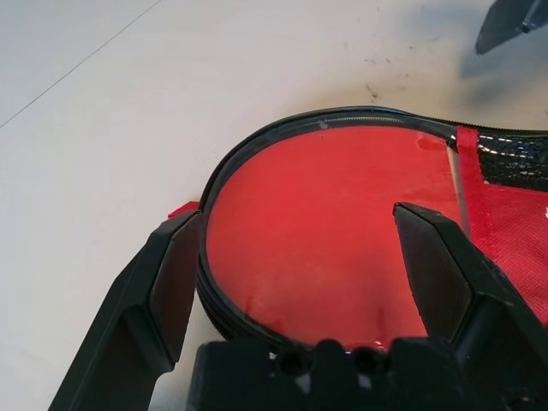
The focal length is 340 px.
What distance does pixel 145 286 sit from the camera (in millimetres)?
80

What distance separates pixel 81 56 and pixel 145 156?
0.25 m

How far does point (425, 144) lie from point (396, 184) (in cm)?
4.2

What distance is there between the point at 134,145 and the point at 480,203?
28.6 centimetres

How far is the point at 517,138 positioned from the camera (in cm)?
20.7

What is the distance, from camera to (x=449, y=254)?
86 millimetres

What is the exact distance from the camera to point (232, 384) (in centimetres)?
5.7

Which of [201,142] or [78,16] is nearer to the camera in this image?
[201,142]

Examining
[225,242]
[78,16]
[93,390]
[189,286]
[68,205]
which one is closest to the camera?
[93,390]

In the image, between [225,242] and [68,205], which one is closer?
[225,242]

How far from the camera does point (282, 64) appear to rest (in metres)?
0.35

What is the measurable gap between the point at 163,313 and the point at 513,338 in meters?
0.08

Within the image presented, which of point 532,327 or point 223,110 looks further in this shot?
point 223,110

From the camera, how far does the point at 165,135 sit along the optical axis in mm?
320

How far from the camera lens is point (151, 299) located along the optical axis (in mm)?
78

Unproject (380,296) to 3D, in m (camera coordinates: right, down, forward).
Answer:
(0.054, 0.046, 0.171)

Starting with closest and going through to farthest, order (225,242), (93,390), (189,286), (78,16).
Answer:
(93,390) → (189,286) → (225,242) → (78,16)

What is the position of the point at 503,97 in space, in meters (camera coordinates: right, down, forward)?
(0.186, -0.089, 0.273)

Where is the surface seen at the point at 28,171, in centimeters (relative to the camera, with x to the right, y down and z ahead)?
(-23.7, -3.4, 32.6)

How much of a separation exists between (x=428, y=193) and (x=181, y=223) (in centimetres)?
16.0

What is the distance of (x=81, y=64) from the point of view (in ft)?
1.43

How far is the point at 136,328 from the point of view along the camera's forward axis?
0.08 m

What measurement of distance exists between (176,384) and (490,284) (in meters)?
0.18
